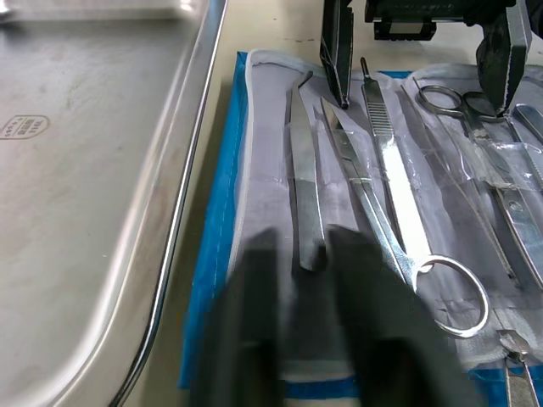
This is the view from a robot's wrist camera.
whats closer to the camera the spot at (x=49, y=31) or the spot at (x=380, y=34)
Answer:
The spot at (x=380, y=34).
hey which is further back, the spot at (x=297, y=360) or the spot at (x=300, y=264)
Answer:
The spot at (x=300, y=264).
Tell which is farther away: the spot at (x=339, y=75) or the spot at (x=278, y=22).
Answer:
The spot at (x=278, y=22).
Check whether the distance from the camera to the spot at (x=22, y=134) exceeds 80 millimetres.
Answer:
Yes.
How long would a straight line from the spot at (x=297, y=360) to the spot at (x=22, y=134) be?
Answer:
176 millimetres.
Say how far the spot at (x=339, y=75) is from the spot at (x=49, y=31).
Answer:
222 millimetres.
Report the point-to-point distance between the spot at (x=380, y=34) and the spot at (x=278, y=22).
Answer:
71 millimetres.
